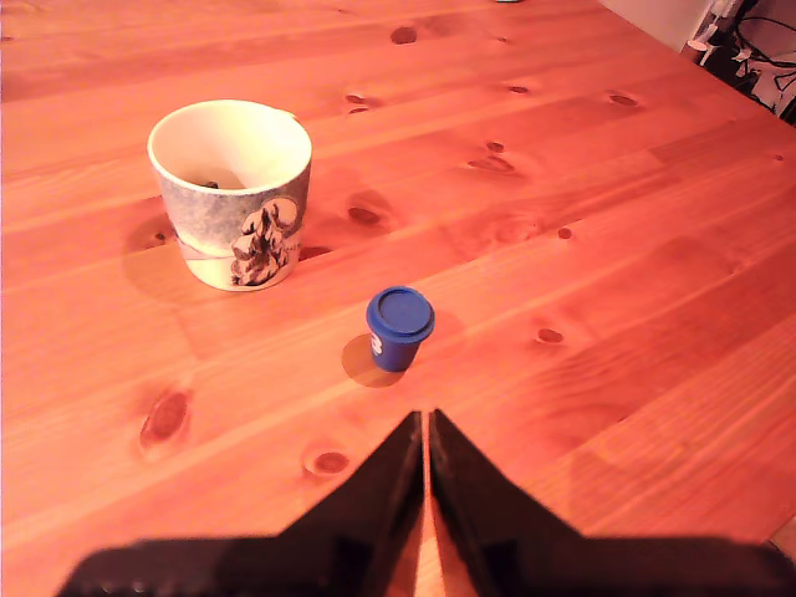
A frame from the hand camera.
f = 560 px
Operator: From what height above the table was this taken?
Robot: 26.5 centimeters
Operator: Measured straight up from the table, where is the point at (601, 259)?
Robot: 0.0 centimeters
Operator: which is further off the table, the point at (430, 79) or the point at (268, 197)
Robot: The point at (268, 197)
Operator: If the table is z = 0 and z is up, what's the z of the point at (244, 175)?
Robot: 3.5 centimeters
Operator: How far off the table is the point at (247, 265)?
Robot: 2.5 centimeters
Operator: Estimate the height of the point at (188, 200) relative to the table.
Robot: 7.0 centimeters
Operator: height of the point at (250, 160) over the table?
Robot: 4.7 centimeters
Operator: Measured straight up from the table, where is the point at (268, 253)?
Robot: 3.2 centimeters
